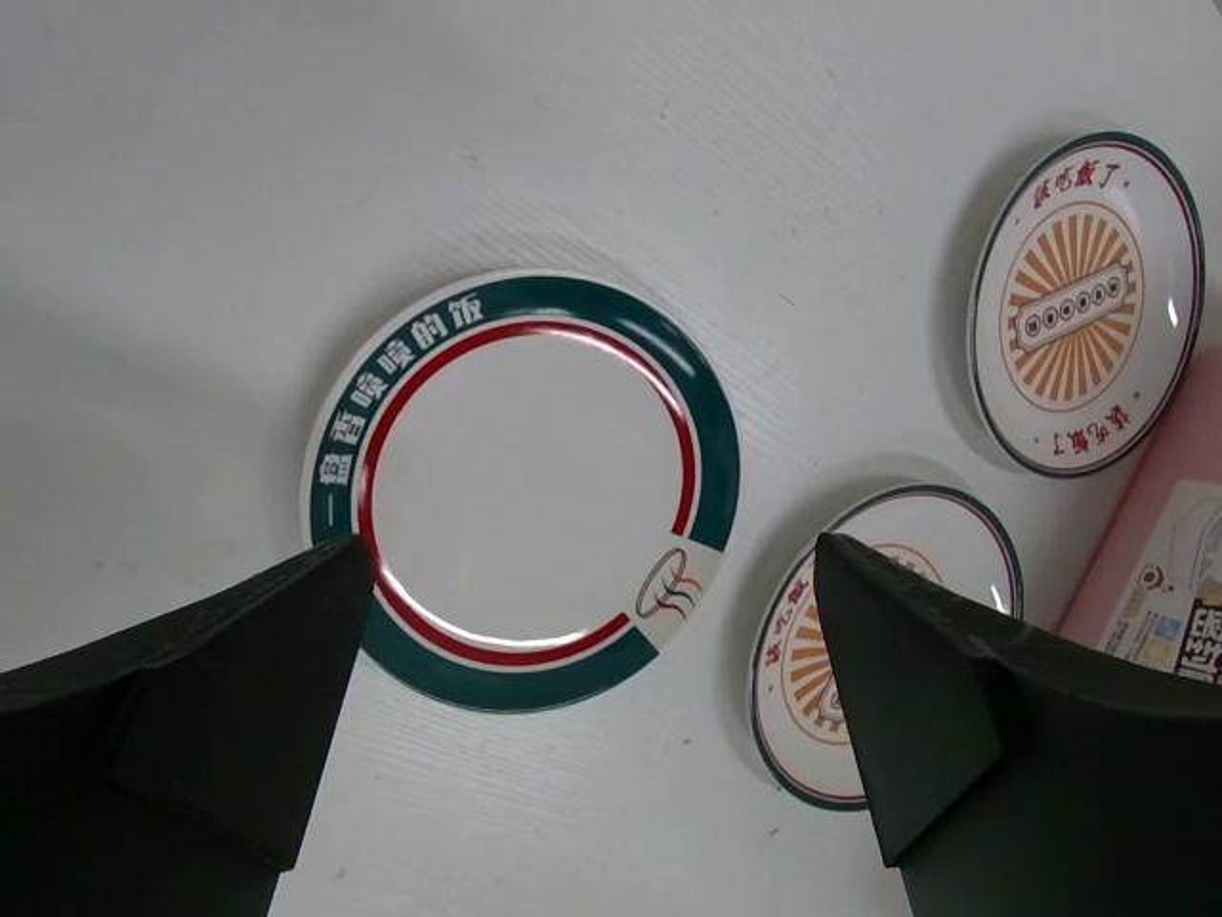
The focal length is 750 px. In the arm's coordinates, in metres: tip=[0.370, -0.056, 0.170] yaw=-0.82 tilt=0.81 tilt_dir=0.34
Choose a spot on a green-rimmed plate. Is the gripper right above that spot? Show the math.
Green-rimmed plate: pixel (527, 440)
Going straight down, the gripper lands at: (448, 452)
Error right in the picture ≈ 0.032 m
Error up in the picture ≈ 0.003 m
Picture right, in the arm's axes = (cos(yaw), sin(yaw)) = (cos(-0.82), sin(-0.82)) = (0.682, -0.731)
Picture up, in the arm's axes = (-sin(yaw), cos(yaw)) = (0.731, 0.682)
Move = error right × picture right + error up × picture up = 0.032 × (0.682, -0.731) + 0.003 × (0.731, 0.682) = (0.024, -0.021) m
Target = tip + move = (0.370, -0.056) + (0.024, -0.021) = (0.394, -0.077) m
Distance to move = √(0.024² + (-0.021)²) = 0.032 m
Lined up (within 0.02 m)? 0.032 ≥ 0.02, so no
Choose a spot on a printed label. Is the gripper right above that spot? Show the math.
Printed label: pixel (1165, 629)
Going straight down, the gripper lands at: (448, 452)
Error right in the picture ≈ 0.365 m
Error up in the picture ≈ -0.112 m
Picture right, in the arm's axes = (cos(yaw), sin(yaw)) = (cos(-0.82), sin(-0.82)) = (0.682, -0.731)
Picture up, in the arm's axes = (-sin(yaw), cos(yaw)) = (0.731, 0.682)
Move = error right × picture right + error up × picture up = 0.365 × (0.682, -0.731) + (-0.112) × (0.731, 0.682) = (0.167, -0.343) m
Target = tip + move = (0.370, -0.056) + (0.167, -0.343) = (0.537, -0.399) m
Distance to move = √(0.167² + (-0.343)²) = 0.381 m
Lined up (within 0.02 m)? 0.381 ≥ 0.02, so no
